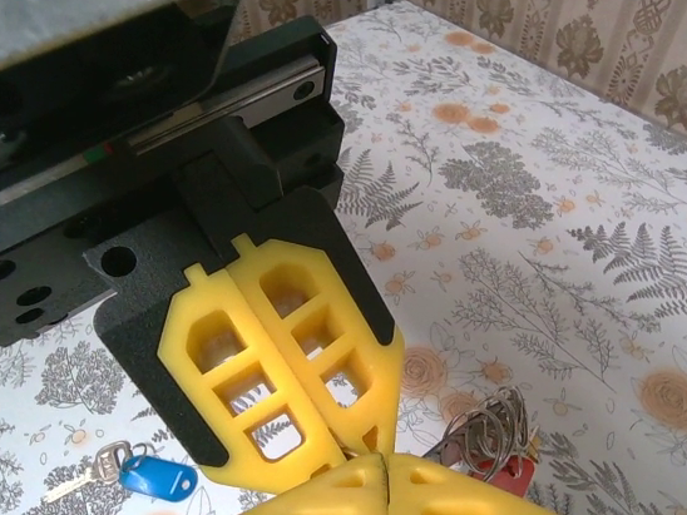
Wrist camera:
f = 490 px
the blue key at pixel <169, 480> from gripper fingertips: 25.4 centimeters
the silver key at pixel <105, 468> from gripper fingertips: 28.5 centimeters
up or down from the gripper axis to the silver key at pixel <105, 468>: down
